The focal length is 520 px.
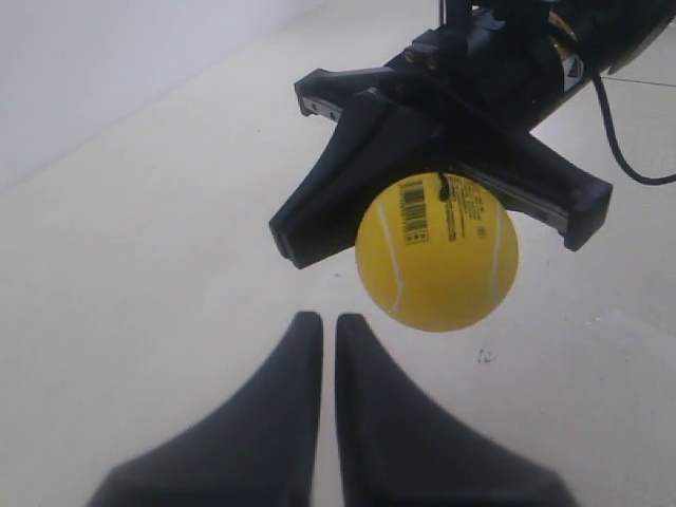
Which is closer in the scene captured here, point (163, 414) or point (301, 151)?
point (163, 414)

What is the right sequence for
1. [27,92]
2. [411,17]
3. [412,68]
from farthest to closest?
[411,17] > [27,92] > [412,68]

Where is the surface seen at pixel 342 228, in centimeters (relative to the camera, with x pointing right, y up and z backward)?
(0.2, 0.1, -19.2)

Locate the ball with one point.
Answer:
(437, 252)

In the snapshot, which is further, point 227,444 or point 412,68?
point 412,68

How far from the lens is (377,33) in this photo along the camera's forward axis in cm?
91.5

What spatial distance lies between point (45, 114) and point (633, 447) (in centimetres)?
64.2

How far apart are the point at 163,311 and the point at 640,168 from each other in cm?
46.1

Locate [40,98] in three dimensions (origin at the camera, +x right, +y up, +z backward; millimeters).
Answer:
(-334, 149, -594)

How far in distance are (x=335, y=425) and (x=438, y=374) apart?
9.74 inches

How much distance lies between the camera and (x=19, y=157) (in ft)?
1.93

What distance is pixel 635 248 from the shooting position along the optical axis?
0.42 meters

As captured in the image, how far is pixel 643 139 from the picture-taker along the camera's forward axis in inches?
21.80

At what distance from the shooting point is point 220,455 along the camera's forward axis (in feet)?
0.20

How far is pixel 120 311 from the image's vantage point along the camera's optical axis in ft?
1.36

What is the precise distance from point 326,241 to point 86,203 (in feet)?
1.45

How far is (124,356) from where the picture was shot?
37.8cm

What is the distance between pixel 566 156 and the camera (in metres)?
0.54
